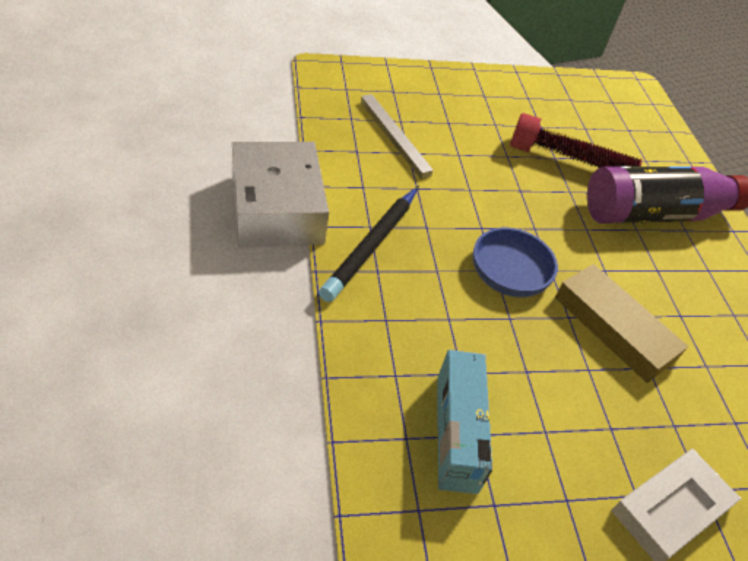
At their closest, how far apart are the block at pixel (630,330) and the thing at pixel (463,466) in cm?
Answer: 10.3cm
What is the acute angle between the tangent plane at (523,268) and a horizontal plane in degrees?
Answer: 0°
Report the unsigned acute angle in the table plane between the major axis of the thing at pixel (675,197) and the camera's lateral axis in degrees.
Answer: 10°
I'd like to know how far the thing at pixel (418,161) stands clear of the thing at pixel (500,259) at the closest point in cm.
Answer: 8.1cm
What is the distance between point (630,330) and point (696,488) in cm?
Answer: 11.1cm
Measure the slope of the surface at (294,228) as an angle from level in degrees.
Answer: 90°
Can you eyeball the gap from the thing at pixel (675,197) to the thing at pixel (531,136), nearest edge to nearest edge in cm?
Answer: 0.9cm
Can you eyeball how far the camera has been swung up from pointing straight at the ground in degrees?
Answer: 42°
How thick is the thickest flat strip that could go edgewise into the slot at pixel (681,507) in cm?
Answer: 1.9cm
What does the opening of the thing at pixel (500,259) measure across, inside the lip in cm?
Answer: 5.9cm
